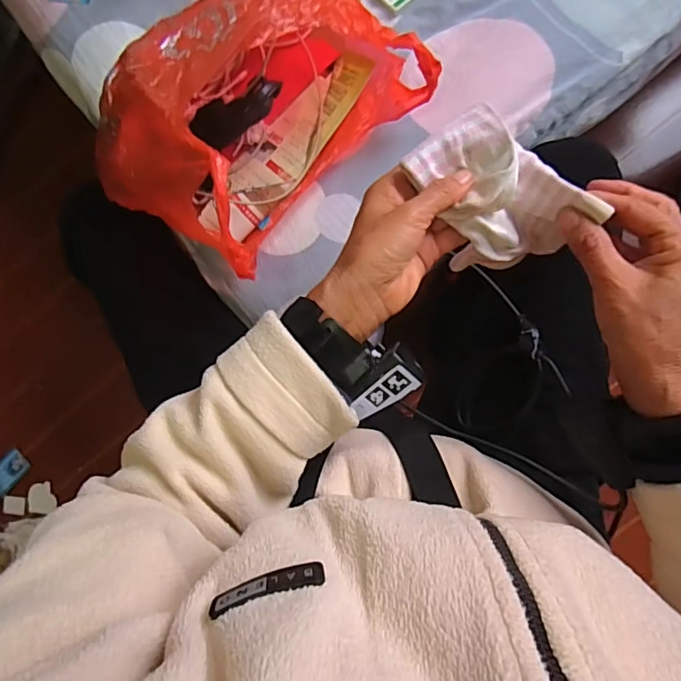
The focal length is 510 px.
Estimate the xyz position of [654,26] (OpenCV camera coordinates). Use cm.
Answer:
(29.0, -29.2, 46.9)

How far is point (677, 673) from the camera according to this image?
0.600ft

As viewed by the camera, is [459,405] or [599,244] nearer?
[599,244]

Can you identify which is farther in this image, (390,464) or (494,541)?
(390,464)

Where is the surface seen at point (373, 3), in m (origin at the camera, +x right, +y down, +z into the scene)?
(0.033, -0.339, 0.498)

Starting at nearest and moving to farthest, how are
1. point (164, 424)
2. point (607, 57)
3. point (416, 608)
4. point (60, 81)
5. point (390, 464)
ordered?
point (416, 608)
point (164, 424)
point (390, 464)
point (607, 57)
point (60, 81)

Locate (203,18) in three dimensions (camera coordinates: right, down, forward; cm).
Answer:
(-11.1, -26.1, 39.7)

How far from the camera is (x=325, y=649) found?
0.164 meters

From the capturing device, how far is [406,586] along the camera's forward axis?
19.4 centimetres

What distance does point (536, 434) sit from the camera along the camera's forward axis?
466 mm

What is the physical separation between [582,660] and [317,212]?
1.329 feet

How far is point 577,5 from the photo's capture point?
458 millimetres

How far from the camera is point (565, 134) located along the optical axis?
0.552 metres

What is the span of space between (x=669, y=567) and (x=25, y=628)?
361mm

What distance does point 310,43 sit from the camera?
0.490 metres

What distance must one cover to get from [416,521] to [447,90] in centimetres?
40.7

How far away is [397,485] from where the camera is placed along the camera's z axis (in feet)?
1.198

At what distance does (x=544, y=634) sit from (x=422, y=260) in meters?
0.243

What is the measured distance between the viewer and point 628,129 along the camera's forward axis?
92.5 cm

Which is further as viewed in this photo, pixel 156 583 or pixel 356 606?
pixel 156 583

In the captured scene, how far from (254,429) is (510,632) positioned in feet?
0.574

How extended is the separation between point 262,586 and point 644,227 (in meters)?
0.296

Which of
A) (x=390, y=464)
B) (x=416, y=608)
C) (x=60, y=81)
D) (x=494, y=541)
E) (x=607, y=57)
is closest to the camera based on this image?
(x=416, y=608)
